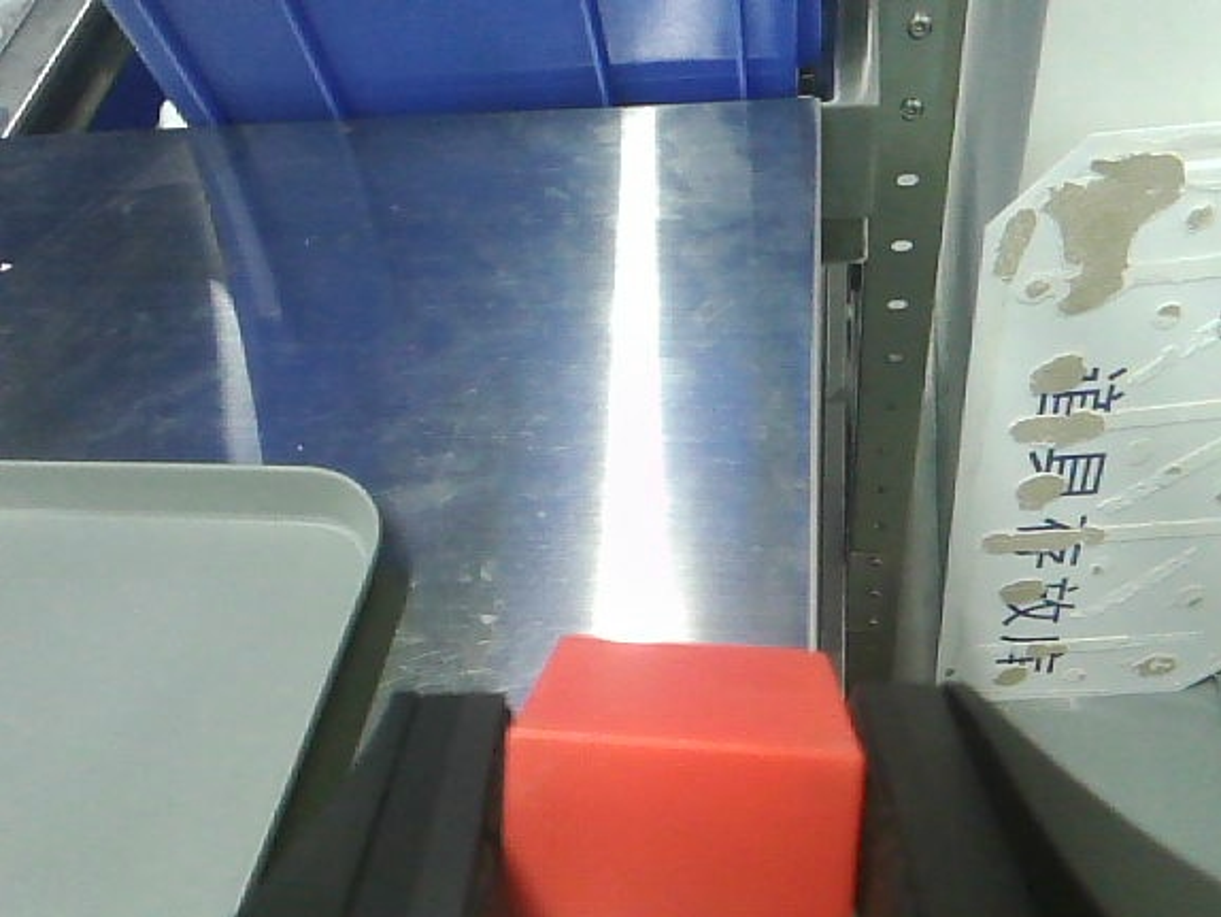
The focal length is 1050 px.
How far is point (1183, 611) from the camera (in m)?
1.04
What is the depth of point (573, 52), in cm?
50.1
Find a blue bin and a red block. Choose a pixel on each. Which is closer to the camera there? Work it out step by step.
Blue bin: pixel (226, 58), depth ≈ 50.9 cm
Red block: pixel (686, 777), depth ≈ 9.5 cm
Depths: 9.5 < 50.9
Closer: red block
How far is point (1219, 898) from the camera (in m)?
0.07
